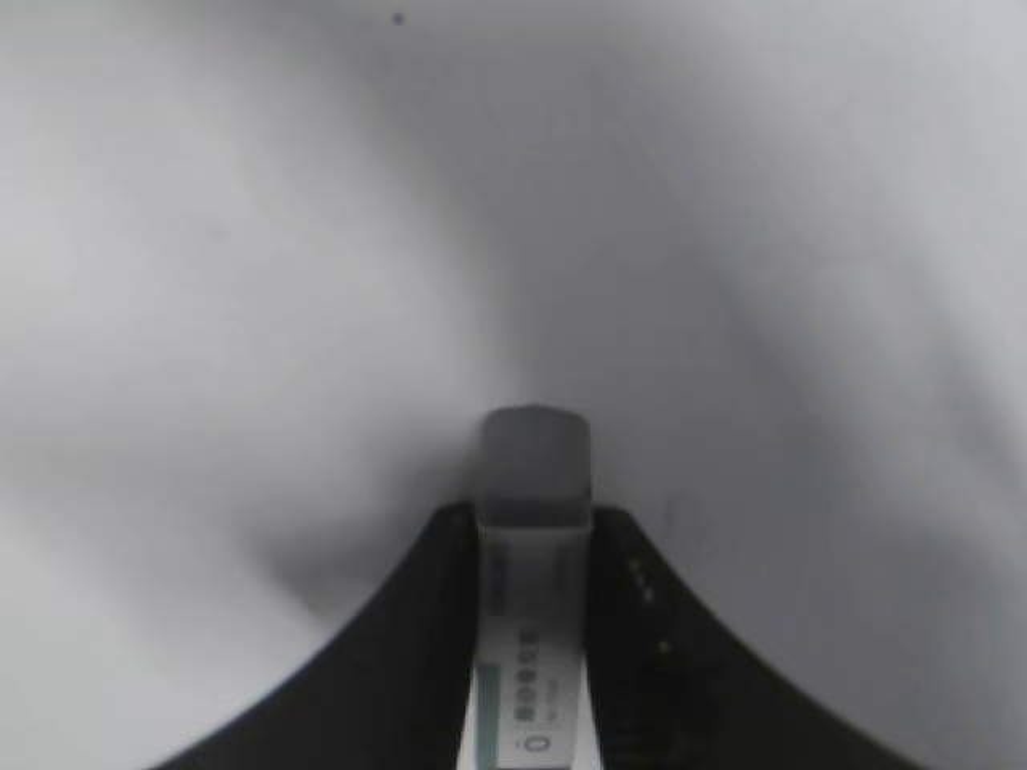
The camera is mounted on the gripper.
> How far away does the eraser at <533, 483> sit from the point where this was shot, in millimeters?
Somewhere near 111 millimeters.
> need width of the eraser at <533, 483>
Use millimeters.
Close to 17 millimeters.
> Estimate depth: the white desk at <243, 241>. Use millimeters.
It's roughly 105 millimeters from the lens.
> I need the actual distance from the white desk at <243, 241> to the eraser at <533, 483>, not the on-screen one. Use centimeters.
Around 5.1 centimeters, point to point.
